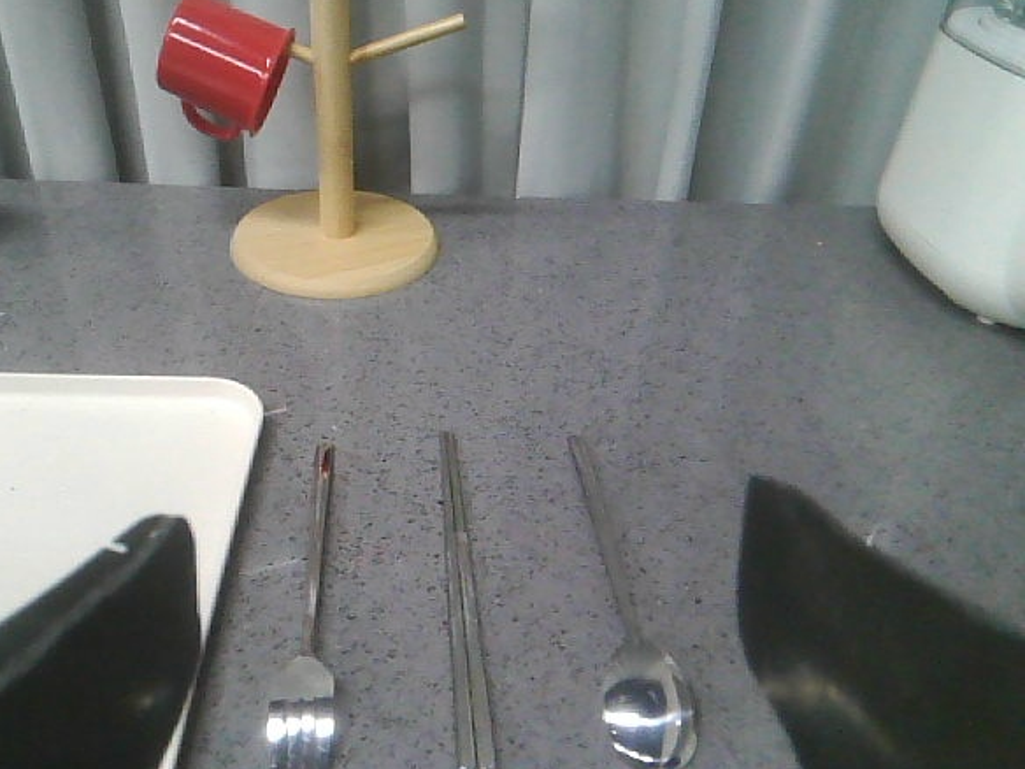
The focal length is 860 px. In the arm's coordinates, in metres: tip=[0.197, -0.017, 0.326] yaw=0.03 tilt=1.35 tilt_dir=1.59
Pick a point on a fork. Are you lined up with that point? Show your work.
Fork: at (308, 636)
Where the gripper would land if it went straight down: below the image
Error right in the image ≈ -0.064 m
Error up in the image ≈ 0.152 m
Image right, in the arm's axes = (cos(yaw), sin(yaw)) = (cos(0.03), sin(0.03)) = (1.000, 0.030)
Image up, in the arm's axes = (-sin(yaw), cos(yaw)) = (-0.030, 1.000)
Move = error right × image right + error up × image up = -0.064 × (1.000, 0.030) + 0.152 × (-0.030, 1.000) = (-0.069, 0.150) m
Target = tip + move = (0.197, -0.017) + (-0.069, 0.150) = (0.128, 0.133) m
Distance to move = √((-0.069)² + 0.150²) = 0.165 m
Lined up (within 0.02 m)? 0.165 ≥ 0.02, so no
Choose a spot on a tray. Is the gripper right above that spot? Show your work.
Tray: at (60, 495)
Where the gripper would land if it went straight down: below the image
Error right in the image ≈ -0.193 m
Error up in the image ≈ 0.228 m
Image right, in the arm's axes = (cos(yaw), sin(yaw)) = (cos(0.03), sin(0.03)) = (1.000, 0.030)
Image up, in the arm's axes = (-sin(yaw), cos(yaw)) = (-0.030, 1.000)
Move = error right × image right + error up × image up = -0.193 × (1.000, 0.030) + 0.228 × (-0.030, 1.000) = (-0.200, 0.222) m
Target = tip + move = (0.197, -0.017) + (-0.200, 0.222) = (-0.003, 0.205) m
Distance to move = √((-0.200)² + 0.222²) = 0.299 m
Lined up (within 0.02 m)? 0.299 ≥ 0.02, so no
